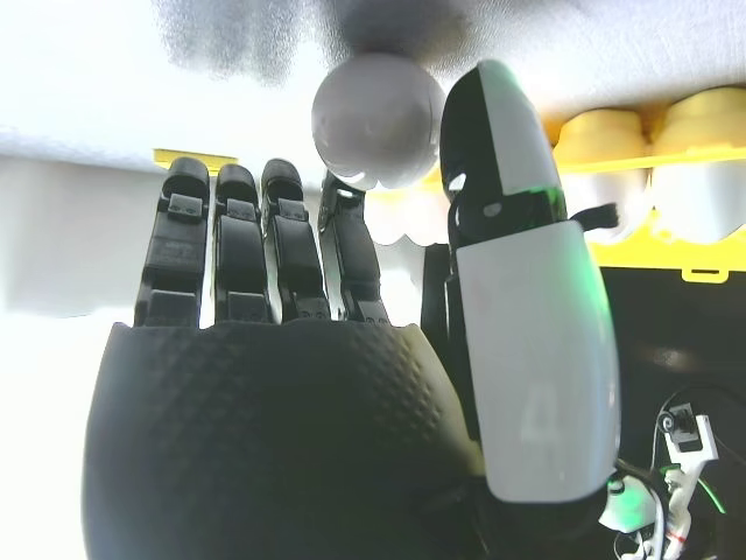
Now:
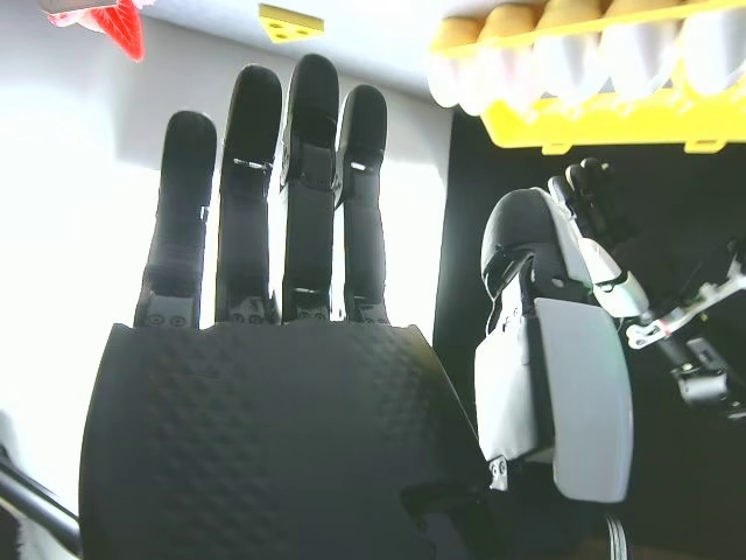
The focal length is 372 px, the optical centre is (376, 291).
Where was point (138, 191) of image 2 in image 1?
[34, 347]
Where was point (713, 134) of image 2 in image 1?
[711, 265]
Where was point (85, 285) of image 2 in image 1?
out of view
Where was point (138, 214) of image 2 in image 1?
[34, 372]
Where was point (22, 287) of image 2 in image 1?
out of view
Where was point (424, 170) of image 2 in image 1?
[393, 277]
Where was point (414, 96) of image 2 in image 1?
hidden
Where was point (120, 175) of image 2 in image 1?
[12, 331]
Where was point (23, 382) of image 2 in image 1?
out of view
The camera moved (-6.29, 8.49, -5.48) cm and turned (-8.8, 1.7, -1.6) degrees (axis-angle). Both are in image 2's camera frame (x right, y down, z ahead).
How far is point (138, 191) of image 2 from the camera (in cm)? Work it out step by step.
Same point in image 1: (34, 347)
Lens distortion: too large to triangulate
Estimated depth ≈ 33.3 cm
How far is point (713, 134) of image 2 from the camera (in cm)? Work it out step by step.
Same point in image 1: (711, 265)
Lens distortion: too large to triangulate
Estimated depth ≈ 30.7 cm
